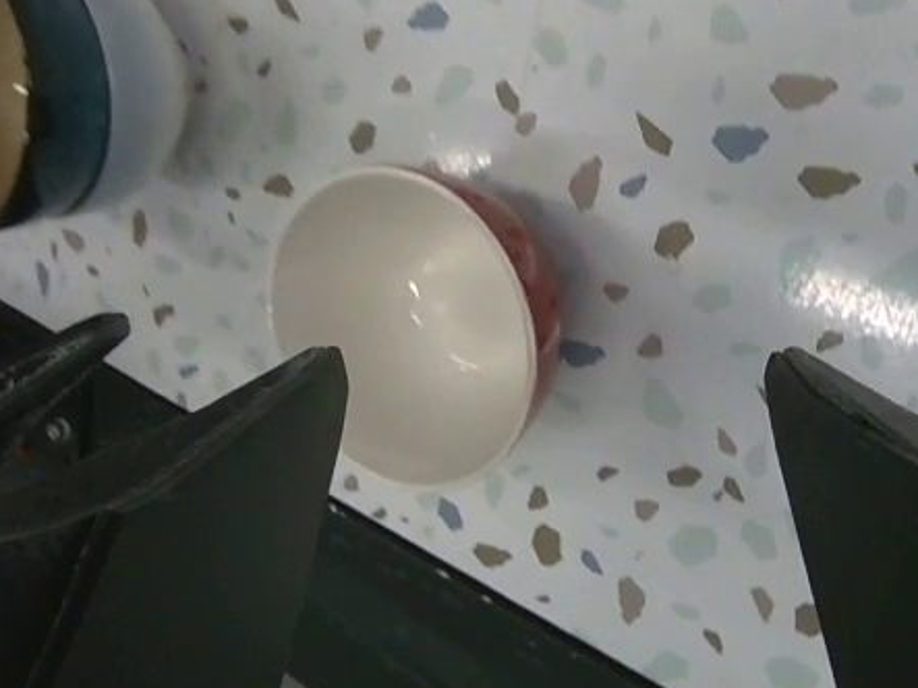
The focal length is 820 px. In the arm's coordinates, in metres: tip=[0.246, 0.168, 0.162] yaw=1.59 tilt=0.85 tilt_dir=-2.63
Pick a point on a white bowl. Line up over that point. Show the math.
White bowl: at (392, 276)
Spot straight below the gripper: (764, 253)
Gap right in the picture ≈ -0.160 m
Gap up in the picture ≈ -0.021 m
Picture right, in the arm's axes = (cos(yaw), sin(yaw)) = (cos(1.59), sin(1.59)) = (-0.019, 1.000)
Picture up, in the arm's axes = (-sin(yaw), cos(yaw)) = (-1.000, -0.019)
Move = gap right × picture right + gap up × picture up = -0.160 × (-0.019, 1.000) + (-0.021) × (-1.000, -0.019) = (0.024, -0.160) m
New position = tip + move = (0.246, 0.168) + (0.024, -0.160) = (0.270, 0.008) m
Length of the move = √(0.024² + (-0.160)²) = 0.162 m
Lined up before moving (within 0.02 m)? 0.162 ≥ 0.02, so no
